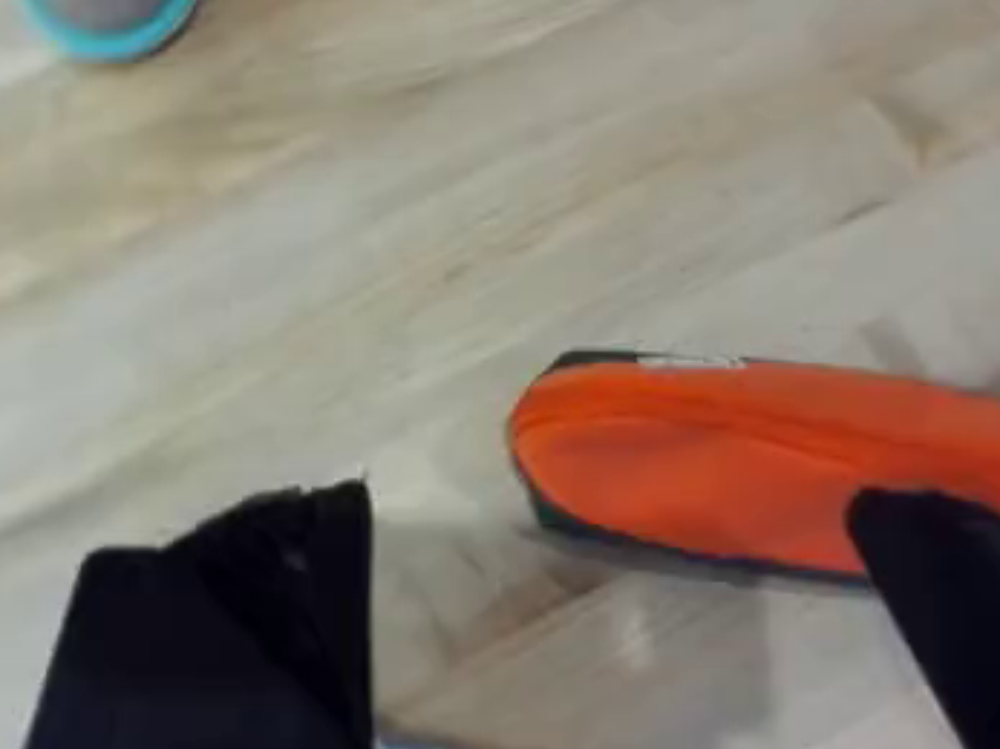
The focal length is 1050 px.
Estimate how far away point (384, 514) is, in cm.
43.6
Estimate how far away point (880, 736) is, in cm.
41.1
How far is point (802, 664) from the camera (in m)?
0.418
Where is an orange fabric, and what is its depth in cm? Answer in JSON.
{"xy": [704, 459], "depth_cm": 34.4}
